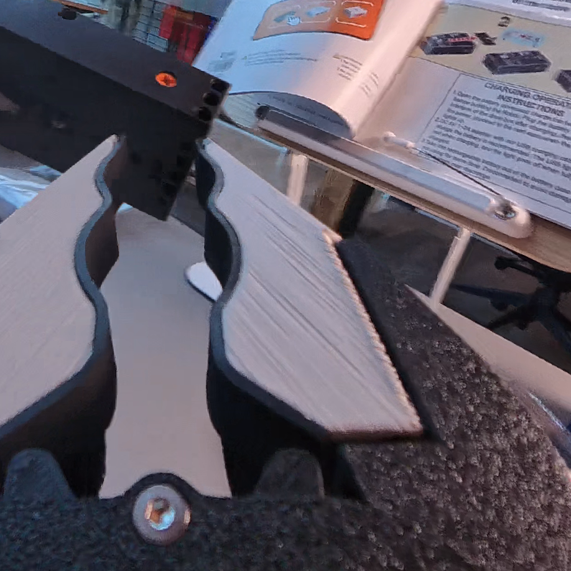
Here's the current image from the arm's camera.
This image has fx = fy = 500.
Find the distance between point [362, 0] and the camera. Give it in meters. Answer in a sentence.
The distance between the camera and point [362, 0] comes out to 0.353 meters.
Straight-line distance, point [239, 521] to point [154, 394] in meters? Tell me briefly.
The straight-line distance between point [239, 521] and point [154, 394] is 0.283 meters.
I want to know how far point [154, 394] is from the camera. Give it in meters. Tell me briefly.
Measured from the camera, point [154, 394] is 0.324 meters away.
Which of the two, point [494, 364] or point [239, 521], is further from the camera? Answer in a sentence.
Between point [494, 364] and point [239, 521], the object deeper in the scene is point [494, 364].
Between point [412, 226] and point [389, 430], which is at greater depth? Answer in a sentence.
Looking at point [412, 226] and point [389, 430], the one further back is point [412, 226].
